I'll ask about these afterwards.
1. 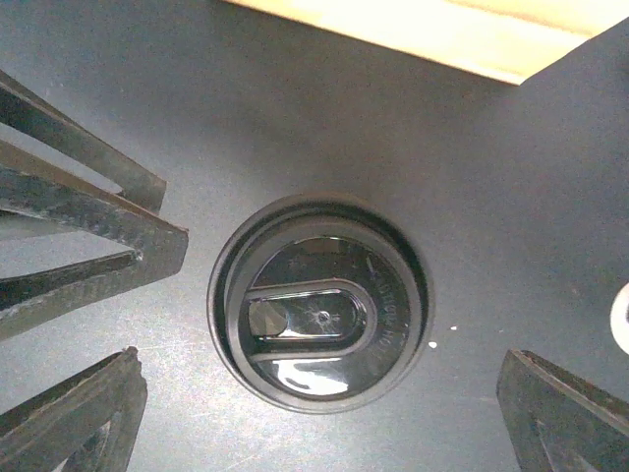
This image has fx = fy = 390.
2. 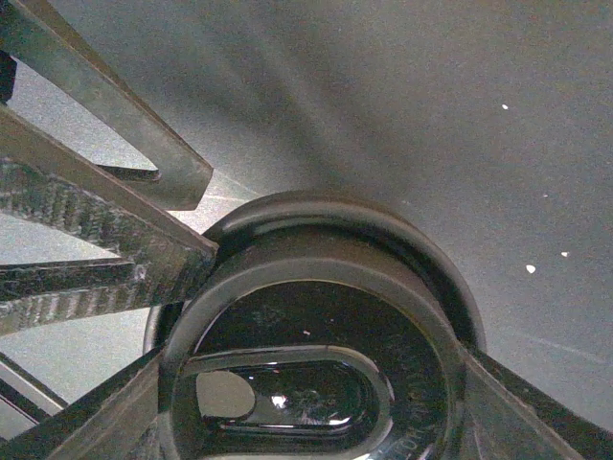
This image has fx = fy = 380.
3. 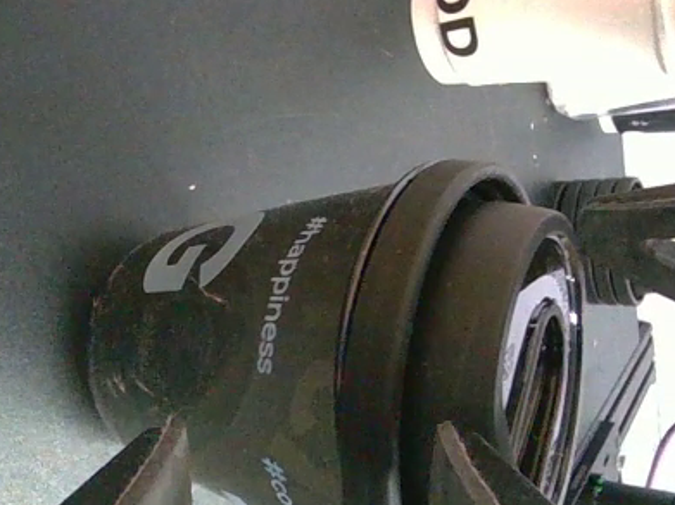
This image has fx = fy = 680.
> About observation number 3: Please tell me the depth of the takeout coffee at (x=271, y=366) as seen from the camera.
Close to 12.0 cm.
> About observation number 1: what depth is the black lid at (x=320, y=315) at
13.9 cm from the camera.
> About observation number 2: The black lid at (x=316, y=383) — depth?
Estimated at 8.1 cm.
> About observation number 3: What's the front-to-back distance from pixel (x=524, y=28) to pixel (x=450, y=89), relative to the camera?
I'd say 6.4 cm.
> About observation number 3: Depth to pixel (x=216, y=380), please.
13.1 cm from the camera.
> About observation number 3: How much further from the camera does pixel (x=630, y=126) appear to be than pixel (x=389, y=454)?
49.2 cm.
